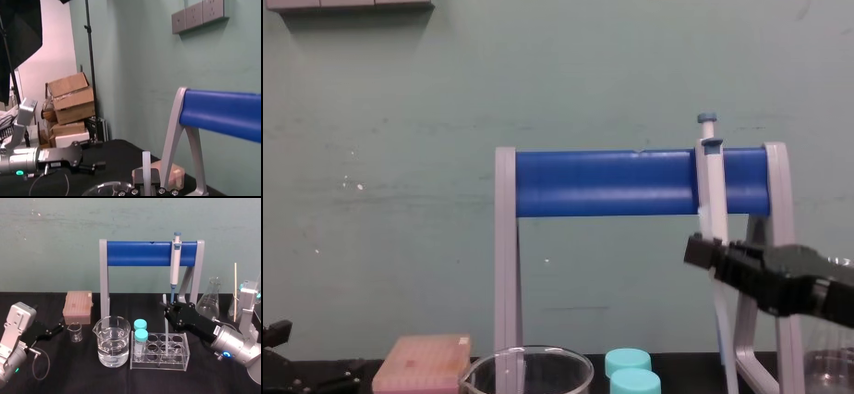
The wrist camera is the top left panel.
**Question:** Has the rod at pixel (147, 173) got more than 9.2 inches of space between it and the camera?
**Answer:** no

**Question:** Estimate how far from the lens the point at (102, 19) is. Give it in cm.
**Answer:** 164.3 centimeters

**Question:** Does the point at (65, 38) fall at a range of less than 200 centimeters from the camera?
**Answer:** no

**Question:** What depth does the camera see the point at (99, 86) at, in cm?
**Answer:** 192.2 centimeters

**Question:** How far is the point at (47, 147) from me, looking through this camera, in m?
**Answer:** 2.239 meters

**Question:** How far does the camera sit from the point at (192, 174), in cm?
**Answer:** 91.4 centimeters

